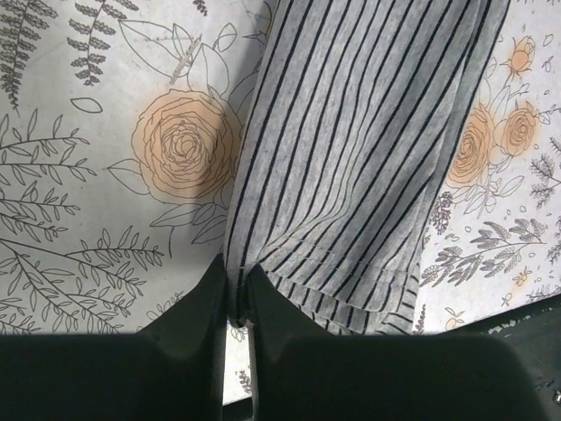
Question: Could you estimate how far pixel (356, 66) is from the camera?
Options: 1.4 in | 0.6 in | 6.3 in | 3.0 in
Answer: 6.3 in

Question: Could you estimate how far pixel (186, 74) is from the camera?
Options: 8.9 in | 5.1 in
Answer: 5.1 in

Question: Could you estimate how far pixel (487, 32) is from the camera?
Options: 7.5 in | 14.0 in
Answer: 7.5 in

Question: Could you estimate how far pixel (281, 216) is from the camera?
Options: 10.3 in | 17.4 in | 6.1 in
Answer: 6.1 in

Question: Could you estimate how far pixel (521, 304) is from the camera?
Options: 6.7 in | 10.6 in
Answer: 10.6 in

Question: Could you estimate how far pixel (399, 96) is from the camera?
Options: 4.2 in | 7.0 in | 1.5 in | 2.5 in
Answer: 7.0 in

